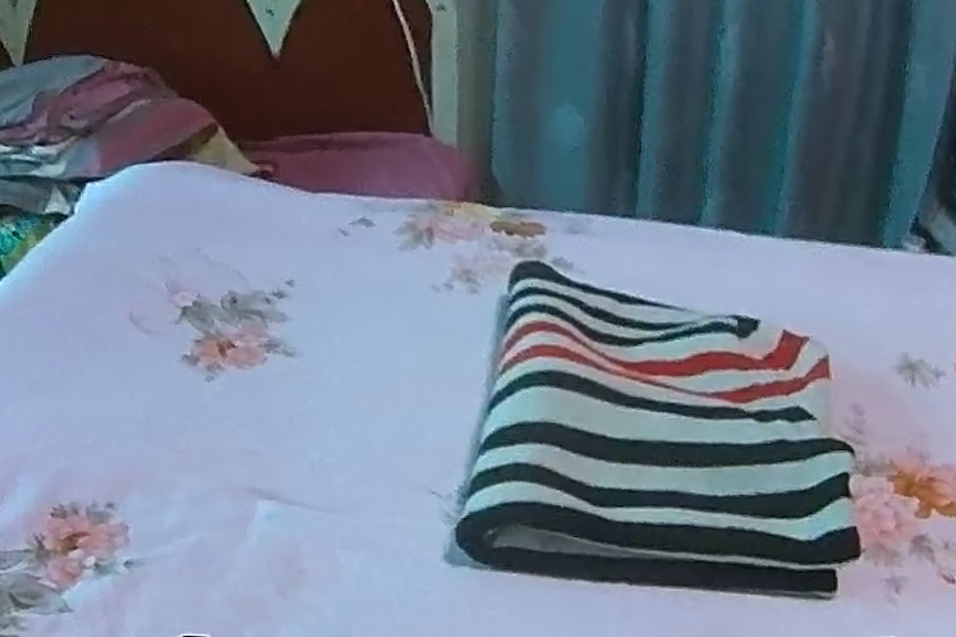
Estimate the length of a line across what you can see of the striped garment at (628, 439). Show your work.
Real size ≈ 25.2 cm
Endpoints: (485, 408), (849, 487)
Size in the image = √((849 - 485)² + (487 - 408)²) = 372 px
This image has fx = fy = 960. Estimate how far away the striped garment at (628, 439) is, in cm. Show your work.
Distance = focal length × real size / size in the image = 960 × 25.2 / 372 = 65.0 cm
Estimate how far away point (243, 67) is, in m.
1.820
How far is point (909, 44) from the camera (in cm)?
168.8
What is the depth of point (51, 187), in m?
1.366
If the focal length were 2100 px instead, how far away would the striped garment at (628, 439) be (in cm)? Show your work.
Distance = focal length × real size / size in the image = 2100 × 25.2 / 372 = 142.3 cm
